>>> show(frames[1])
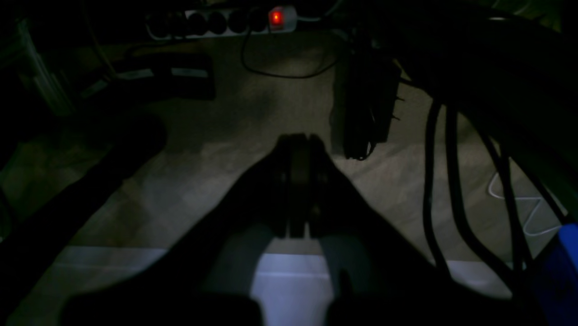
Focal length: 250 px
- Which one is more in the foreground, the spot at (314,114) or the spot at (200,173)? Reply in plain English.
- Comparing the spot at (314,114) with the spot at (200,173), the nearer to the camera is the spot at (314,114).
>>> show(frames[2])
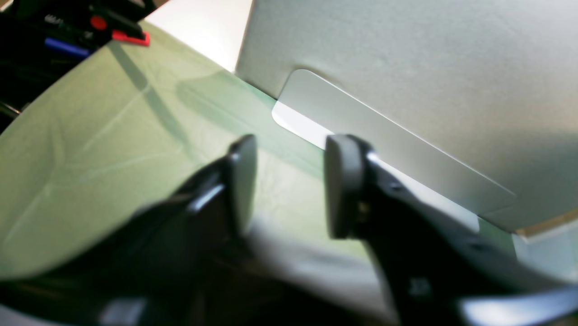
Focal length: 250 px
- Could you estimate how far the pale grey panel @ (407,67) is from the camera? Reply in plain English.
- Looking through the camera, the pale grey panel @ (407,67) is about 38 cm away.
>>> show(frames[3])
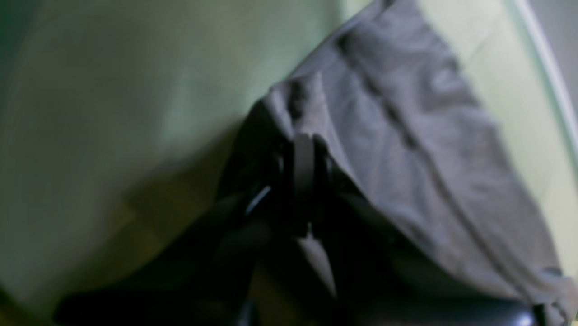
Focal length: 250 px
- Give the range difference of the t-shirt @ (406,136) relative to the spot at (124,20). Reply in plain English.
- From the camera, the t-shirt @ (406,136) is more distant than the spot at (124,20) by 10 cm.
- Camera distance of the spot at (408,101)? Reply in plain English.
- The camera sees the spot at (408,101) at a depth of 25 cm.
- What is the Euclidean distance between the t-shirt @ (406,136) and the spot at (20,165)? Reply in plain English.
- As the crow flies, the t-shirt @ (406,136) to the spot at (20,165) is 28 cm.
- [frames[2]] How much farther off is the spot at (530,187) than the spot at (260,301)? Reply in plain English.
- From the viewpoint, the spot at (530,187) is farther than the spot at (260,301) by approximately 19 cm.
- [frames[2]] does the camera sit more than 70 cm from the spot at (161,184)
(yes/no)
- No
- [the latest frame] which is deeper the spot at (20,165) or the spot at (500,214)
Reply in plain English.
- Given the spot at (20,165) and the spot at (500,214), the farther one from the lens is the spot at (500,214).
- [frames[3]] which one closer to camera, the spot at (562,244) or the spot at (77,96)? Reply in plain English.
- Comparing how far the spot at (562,244) and the spot at (77,96) are from the camera, the nearer is the spot at (77,96).
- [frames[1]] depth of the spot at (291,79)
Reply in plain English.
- From the lens, the spot at (291,79) is about 66 cm away.
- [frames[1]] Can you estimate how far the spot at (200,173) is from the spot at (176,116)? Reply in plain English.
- The 3D distance between the spot at (176,116) and the spot at (200,173) comes to 22 cm.
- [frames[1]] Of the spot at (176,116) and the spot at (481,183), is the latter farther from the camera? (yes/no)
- Yes
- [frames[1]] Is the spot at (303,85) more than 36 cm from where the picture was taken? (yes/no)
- Yes
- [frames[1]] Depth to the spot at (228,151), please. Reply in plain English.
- The camera sees the spot at (228,151) at a depth of 80 cm.
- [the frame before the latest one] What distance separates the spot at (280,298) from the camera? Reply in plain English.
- Measured from the camera, the spot at (280,298) is 29 cm away.
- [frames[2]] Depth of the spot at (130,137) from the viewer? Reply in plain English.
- The image puts the spot at (130,137) at a depth of 36 cm.
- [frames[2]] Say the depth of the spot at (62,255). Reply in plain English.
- Looking through the camera, the spot at (62,255) is about 27 cm away.
